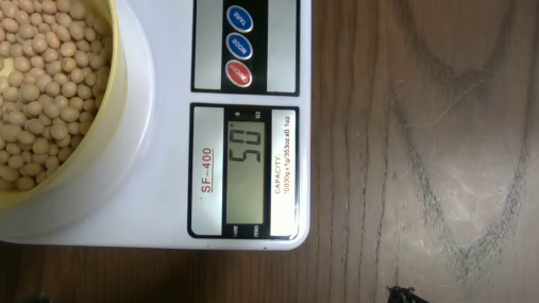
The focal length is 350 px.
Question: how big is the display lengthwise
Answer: 2.0 in

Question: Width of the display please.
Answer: 0.7 in

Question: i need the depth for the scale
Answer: 6.9 in

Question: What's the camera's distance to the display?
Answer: 6.9 in

